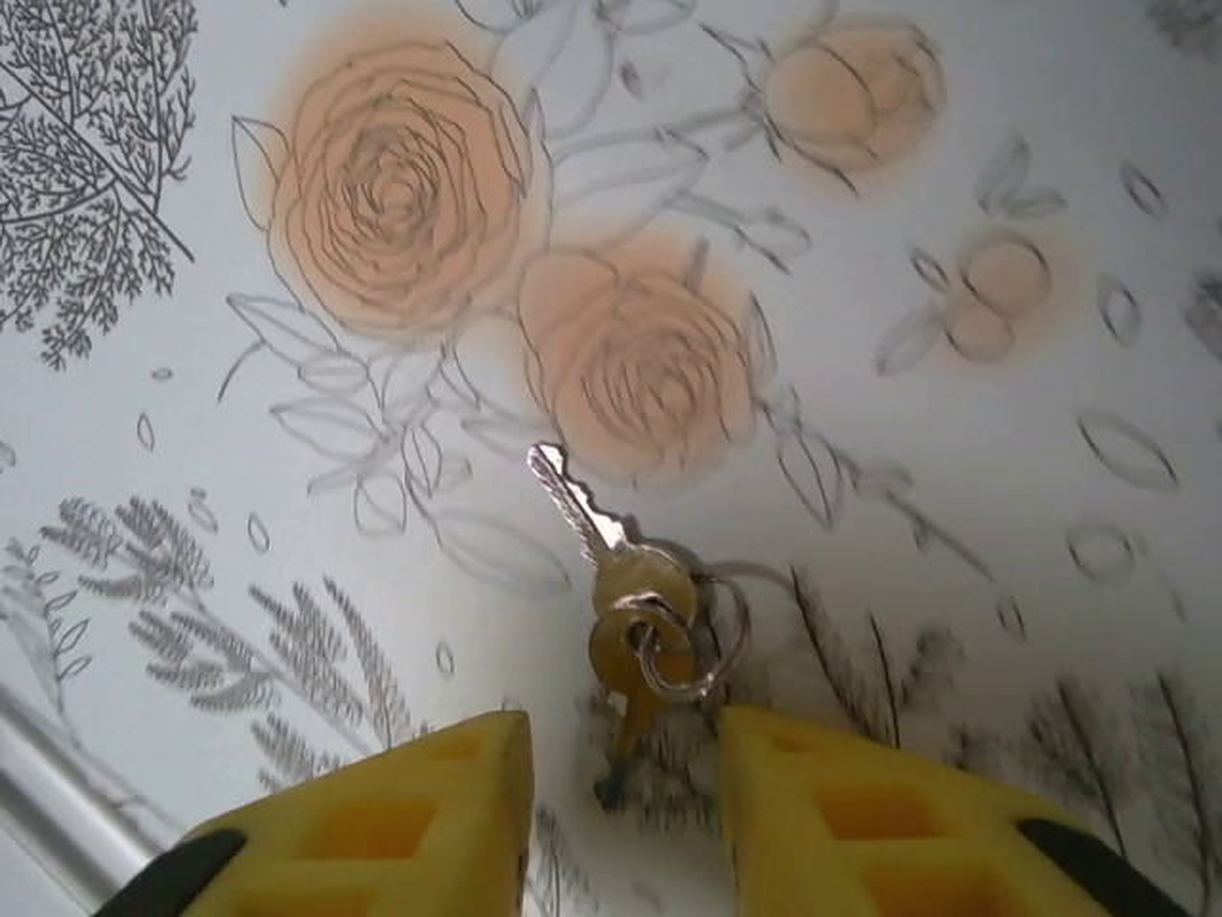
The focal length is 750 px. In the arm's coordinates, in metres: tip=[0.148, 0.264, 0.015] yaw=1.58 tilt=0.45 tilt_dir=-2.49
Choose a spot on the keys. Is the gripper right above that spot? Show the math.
Keys: at (621, 574)
Going straight down, the gripper lands at: (635, 726)
Gap right in the picture ≈ -0.001 m
Gap up in the picture ≈ 0.020 m
Picture right, in the arm's axes = (cos(yaw), sin(yaw)) = (cos(1.58), sin(1.58)) = (-0.009, 1.000)
Picture up, in the arm's axes = (-sin(yaw), cos(yaw)) = (-1.000, -0.009)
Move = gap right * picture right + gap up * picture up = -0.001 * (-0.009, 1.000) + 0.020 * (-1.000, -0.009) = (-0.020, -0.001) m
New position = tip + move = (0.148, 0.264) + (-0.020, -0.001) = (0.128, 0.263) m
Length of the move = sqrt((-0.020)^2 + (-0.001)^2) = 0.02002 m
Lined up (within 0.02 m)? 0.02002 >= 0.02, so no
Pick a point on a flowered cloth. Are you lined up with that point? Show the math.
Flowered cloth: at (993, 497)
Going straight down, the gripper lands at: (635, 726)
Gap right in the picture ≈ 0.042 m
Gap up in the picture ≈ 0.031 m
Picture right, in the arm's axes = (cos(yaw), sin(yaw)) = (cos(1.58), sin(1.58)) = (-0.009, 1.000)
Picture up, in the arm's axes = (-sin(yaw), cos(yaw)) = (-1.000, -0.009)
Move = gap right * picture right + gap up * picture up = 0.042 * (-0.009, 1.000) + 0.031 * (-1.000, -0.009) = (-0.031, 0.042) m
New position = tip + move = (0.148, 0.264) + (-0.031, 0.042) = (0.117, 0.306) m
Length of the move = sqrt((-0.031)^2 + 0.042^2) = 0.052 m
Lined up (within 0.02 m)? 0.052 >= 0.02, so no
